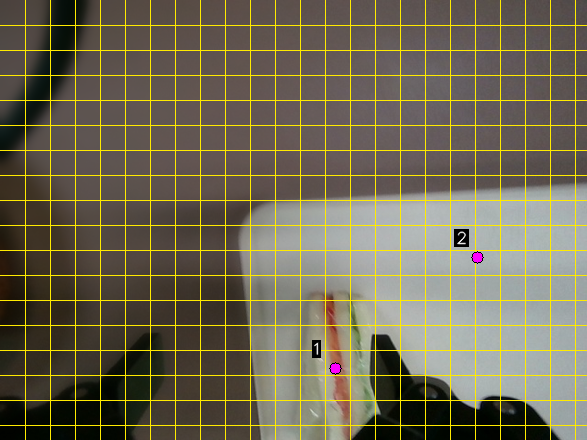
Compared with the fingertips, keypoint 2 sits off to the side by 6 inches right.
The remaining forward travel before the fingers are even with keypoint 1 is 4 inches.
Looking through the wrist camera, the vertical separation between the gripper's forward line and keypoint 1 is 3 inches down.
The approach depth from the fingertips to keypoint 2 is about 5 inches.
